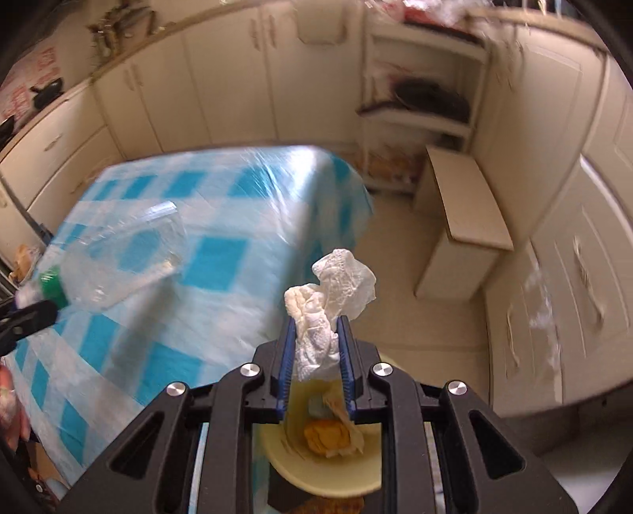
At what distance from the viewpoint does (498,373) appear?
1.274ft

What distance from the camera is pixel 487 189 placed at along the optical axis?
0.503 m

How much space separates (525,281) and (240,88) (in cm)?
115.2

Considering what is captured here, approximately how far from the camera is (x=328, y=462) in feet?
1.192

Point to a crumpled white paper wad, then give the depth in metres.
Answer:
(328, 301), 0.125 metres

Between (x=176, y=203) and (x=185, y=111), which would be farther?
(x=185, y=111)

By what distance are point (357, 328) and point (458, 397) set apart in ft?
1.802

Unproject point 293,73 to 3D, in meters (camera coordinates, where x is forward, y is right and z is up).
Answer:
(0.716, -0.088, 0.732)

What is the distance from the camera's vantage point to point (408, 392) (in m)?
0.067

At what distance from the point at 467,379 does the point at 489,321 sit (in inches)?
6.26

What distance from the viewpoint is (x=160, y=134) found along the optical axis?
3.255 feet

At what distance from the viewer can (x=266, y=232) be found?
0.218m

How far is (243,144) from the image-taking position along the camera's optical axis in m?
1.036

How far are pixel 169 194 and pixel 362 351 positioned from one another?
307 mm

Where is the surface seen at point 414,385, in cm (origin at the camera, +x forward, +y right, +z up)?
(7.0, 3.3, -4.1)

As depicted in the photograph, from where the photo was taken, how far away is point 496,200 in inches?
19.44

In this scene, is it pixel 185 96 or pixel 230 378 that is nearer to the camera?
pixel 230 378

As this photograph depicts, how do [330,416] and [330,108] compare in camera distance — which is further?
[330,108]
